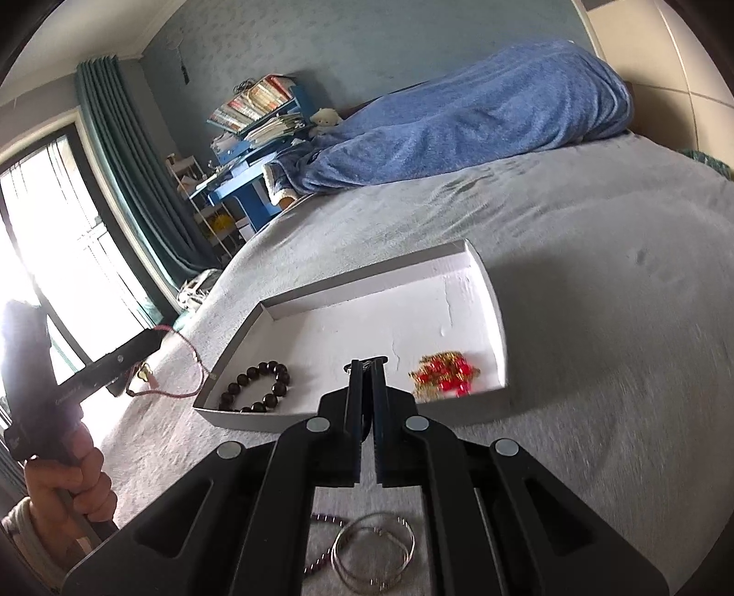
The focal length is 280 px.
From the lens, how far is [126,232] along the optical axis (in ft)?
4.787

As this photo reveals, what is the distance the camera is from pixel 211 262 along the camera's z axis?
6.433ft

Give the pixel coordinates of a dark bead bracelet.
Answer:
[256,388]

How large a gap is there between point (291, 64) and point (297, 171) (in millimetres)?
1077

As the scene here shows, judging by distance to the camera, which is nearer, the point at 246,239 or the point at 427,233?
the point at 427,233

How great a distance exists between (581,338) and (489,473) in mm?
176

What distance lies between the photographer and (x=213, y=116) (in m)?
1.419

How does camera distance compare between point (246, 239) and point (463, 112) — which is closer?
point (463, 112)

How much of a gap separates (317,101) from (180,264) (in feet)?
4.739

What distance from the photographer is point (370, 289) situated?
1.125 ft

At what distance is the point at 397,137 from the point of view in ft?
2.833

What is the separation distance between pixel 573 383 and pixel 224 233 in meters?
2.374

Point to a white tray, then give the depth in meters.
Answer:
(498, 317), 0.187 meters

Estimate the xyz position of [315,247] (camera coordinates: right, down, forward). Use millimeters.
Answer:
(-110, -109, 600)

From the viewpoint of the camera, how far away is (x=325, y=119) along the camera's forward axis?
1.432 metres

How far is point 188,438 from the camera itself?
0.259 metres

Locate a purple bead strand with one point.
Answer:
[323, 518]

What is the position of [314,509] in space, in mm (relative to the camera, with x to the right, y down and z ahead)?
(-36, 146, 153)

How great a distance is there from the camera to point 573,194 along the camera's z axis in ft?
1.176

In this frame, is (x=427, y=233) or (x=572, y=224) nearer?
(x=572, y=224)
